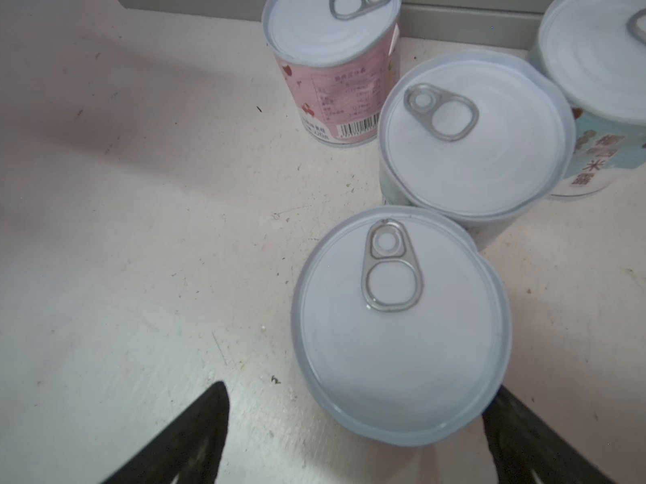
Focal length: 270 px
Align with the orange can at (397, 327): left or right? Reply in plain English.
Measured against the claw, the orange can at (397, 327) lies right.
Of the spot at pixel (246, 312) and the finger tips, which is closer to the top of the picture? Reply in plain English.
The spot at pixel (246, 312) is nearer the top of the picture than the finger tips.
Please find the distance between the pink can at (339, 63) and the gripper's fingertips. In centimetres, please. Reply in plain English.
Measured from the fingertips, the pink can at (339, 63) is 13.6 centimetres away.
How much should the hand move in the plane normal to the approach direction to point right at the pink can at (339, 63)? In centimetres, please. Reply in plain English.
The sideways and vertical offset from the gripper's axis to the pink can at (339, 63) is 0.3 centimetres to the left and 10.0 centimetres up.
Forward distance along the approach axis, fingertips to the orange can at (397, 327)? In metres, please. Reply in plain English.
The forward distance from the fingertips along the gripper's pointing direction to the orange can at (397, 327) is 0.010 metres.
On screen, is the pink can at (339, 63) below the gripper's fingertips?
No.
